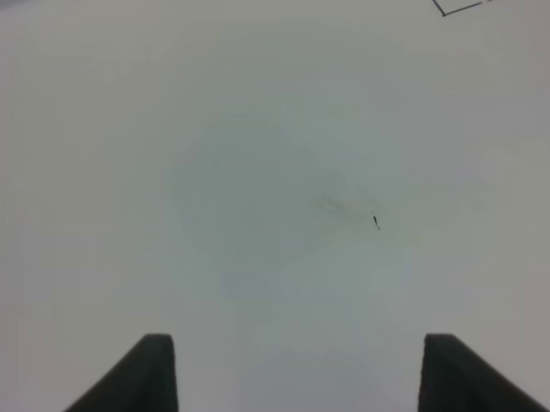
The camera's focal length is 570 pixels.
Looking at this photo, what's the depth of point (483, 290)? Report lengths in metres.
0.358 metres
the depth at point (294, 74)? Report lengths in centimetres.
48.3 centimetres
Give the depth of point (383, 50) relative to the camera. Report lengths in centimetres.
48.2 centimetres
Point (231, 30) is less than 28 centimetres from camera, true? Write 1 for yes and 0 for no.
0
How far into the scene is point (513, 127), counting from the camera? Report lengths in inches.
16.5 inches
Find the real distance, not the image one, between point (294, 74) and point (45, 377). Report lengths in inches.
11.6 inches
